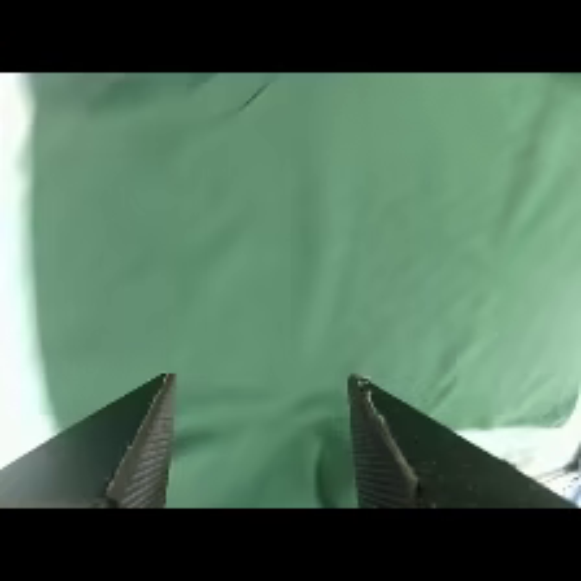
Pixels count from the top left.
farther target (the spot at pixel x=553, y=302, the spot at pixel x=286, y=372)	The spot at pixel x=553, y=302.
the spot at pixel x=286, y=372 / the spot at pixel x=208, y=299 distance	0.084 metres.
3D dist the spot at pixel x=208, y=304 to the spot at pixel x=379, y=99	0.138 metres.
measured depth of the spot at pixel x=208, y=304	0.308 metres.
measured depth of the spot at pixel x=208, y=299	0.307 metres.
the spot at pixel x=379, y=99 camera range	0.323 metres.
